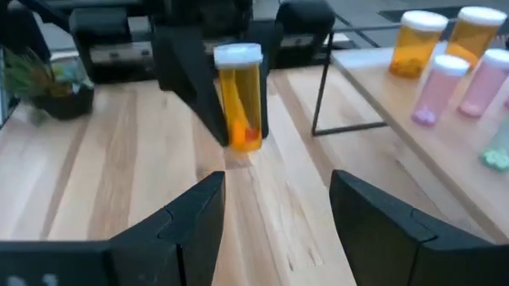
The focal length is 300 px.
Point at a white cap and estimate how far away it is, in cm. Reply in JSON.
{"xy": [424, 21], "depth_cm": 31.4}
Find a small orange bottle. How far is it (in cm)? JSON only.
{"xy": [238, 57], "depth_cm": 15.3}
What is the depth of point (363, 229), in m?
0.080
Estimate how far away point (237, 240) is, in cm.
34.5
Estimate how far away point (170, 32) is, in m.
0.187
